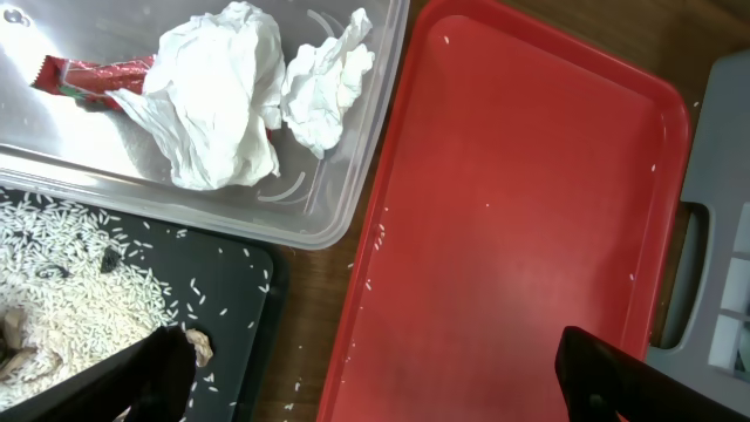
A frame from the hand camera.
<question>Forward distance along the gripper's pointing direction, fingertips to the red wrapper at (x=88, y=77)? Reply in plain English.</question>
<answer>Only counting the approach direction, the red wrapper at (x=88, y=77) is forward of the fingertip plane by 16.9 centimetres.</answer>
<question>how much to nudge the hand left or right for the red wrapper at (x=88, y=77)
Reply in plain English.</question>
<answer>The left-right offset of the red wrapper at (x=88, y=77) with respect to the end effector is 17.3 centimetres to the left.</answer>
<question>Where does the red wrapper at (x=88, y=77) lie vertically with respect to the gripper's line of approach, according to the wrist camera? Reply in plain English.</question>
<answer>Aligning the fingers with the red wrapper at (x=88, y=77), as seen in the wrist camera, takes a vertical move of 4.5 centimetres up.</answer>
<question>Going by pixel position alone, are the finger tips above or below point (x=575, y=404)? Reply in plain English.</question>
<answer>In the shot, the finger tips are above point (x=575, y=404).</answer>
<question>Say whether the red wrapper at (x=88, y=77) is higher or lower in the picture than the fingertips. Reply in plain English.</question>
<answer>The red wrapper at (x=88, y=77) is higher in the picture.</answer>
